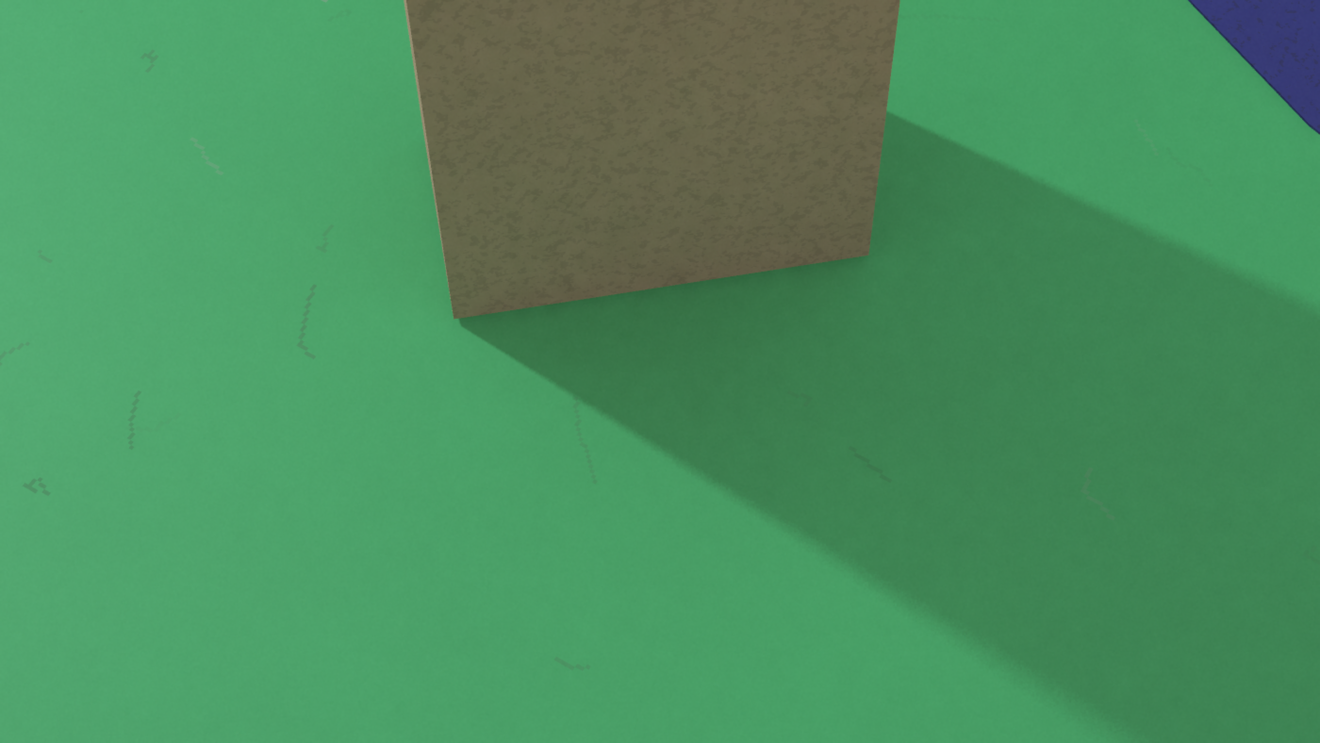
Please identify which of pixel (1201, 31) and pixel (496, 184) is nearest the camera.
pixel (496, 184)
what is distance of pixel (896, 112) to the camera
0.43 meters
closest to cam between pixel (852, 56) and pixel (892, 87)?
pixel (852, 56)
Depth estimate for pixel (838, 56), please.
0.36 meters
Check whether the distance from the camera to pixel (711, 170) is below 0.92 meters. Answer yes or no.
yes
